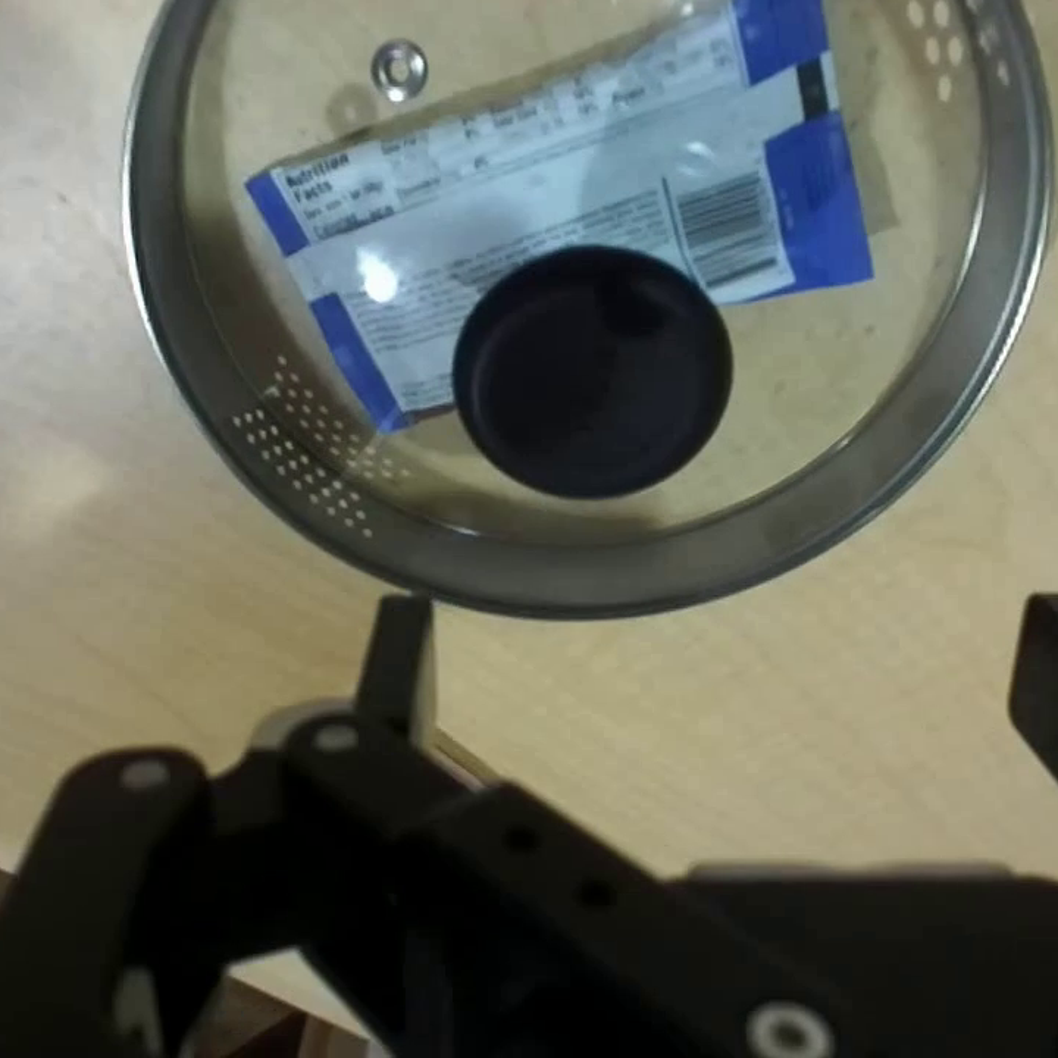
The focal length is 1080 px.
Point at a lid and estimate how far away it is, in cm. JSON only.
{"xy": [781, 149], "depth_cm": 24.7}
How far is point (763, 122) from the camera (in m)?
0.243
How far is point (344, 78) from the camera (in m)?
0.250
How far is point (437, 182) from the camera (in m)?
0.246
